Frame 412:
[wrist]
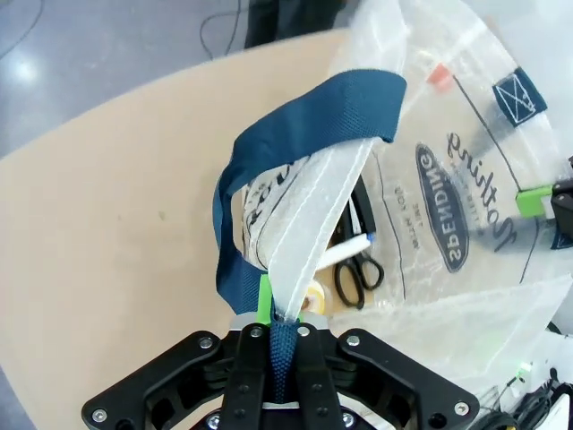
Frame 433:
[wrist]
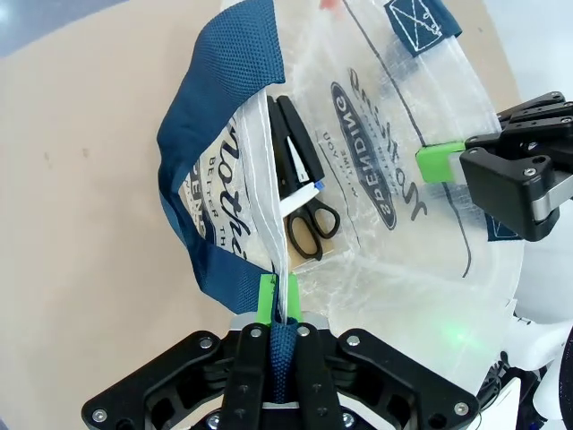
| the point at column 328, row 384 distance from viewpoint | 3.3 in |
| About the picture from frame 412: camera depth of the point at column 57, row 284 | 14.4 in |
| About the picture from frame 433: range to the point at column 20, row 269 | 12.5 in |
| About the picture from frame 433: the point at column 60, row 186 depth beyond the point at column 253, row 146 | 7.6 in |
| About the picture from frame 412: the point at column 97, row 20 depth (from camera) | 44.2 in |
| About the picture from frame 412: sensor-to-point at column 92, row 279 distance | 14.8 in |
